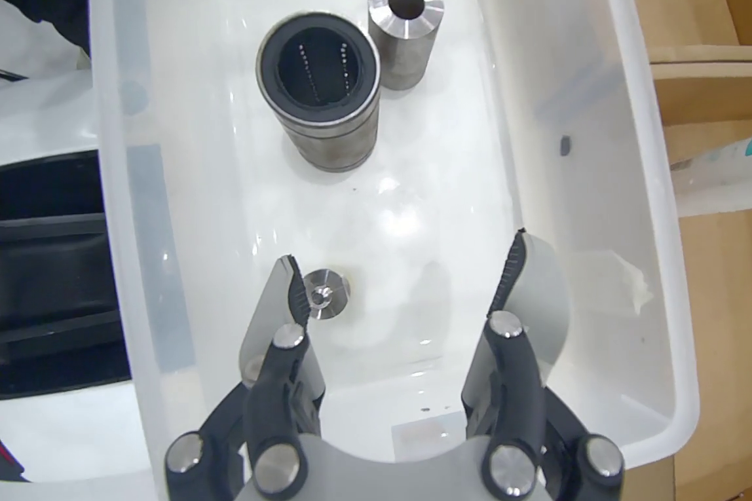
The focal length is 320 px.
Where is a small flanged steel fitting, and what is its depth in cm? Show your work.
Pixel: (325, 296)
Opposite edges: (324, 269), (333, 317)
Apparent span = √((333 - 324)² + (317 - 269)²) = 49 px
True span ≈ 2.8 cm
Distance = focal length × true span / apparent span = 320 × 2.8 / 49 = 18.3 cm
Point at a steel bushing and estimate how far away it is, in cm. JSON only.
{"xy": [404, 29], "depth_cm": 15.0}
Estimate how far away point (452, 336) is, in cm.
20.6
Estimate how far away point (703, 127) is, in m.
0.221
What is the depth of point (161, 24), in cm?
16.8
